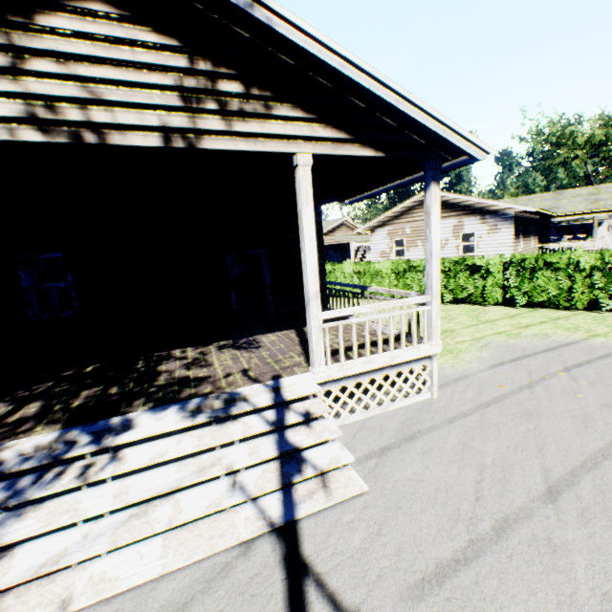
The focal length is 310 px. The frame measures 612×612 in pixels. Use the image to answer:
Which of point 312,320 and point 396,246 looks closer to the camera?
point 312,320

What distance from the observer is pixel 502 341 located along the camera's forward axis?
9.08 metres

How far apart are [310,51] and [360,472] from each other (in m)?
5.58

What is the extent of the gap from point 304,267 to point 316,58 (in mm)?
2723

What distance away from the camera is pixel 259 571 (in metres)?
3.04

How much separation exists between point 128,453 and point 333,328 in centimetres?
547

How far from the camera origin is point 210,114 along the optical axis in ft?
13.1

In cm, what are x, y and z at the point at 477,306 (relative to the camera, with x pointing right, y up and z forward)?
(788, -2, 1405)

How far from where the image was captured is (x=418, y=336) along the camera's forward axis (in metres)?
6.42

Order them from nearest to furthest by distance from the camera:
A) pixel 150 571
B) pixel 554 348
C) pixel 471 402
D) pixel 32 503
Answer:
pixel 150 571 → pixel 32 503 → pixel 471 402 → pixel 554 348

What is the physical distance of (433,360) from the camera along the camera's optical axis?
6.01m

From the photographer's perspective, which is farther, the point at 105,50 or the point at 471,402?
the point at 471,402

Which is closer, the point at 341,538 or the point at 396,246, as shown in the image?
the point at 341,538

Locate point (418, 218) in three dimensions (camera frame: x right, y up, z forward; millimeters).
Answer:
(8417, 6554, 22922)

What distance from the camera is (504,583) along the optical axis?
109 inches

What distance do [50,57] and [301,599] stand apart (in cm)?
604

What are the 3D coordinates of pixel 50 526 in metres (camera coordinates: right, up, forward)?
(-2.56, -2.21, 3.07)

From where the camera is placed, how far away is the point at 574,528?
3223mm

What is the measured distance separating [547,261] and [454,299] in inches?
153

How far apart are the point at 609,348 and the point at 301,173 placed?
30.0 ft

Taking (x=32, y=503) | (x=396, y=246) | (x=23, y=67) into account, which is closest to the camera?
(x=23, y=67)

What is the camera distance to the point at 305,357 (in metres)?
6.18

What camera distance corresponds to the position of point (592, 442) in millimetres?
4500
